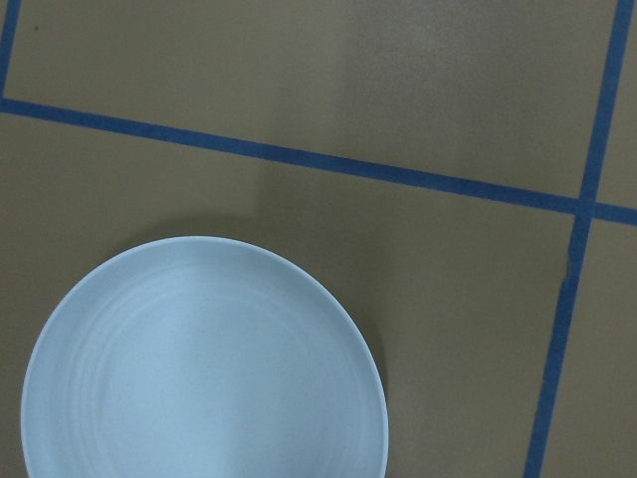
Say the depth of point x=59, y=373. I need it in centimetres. Roughly 29.7 cm from the viewpoint.
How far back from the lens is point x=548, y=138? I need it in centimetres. 28.7 cm.
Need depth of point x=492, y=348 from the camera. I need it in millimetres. 289 mm, roughly.
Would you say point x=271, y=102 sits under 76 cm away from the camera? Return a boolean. True
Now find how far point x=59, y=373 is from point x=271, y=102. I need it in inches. roughly 8.8 in
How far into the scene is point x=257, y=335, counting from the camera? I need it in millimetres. Approximately 302 mm.
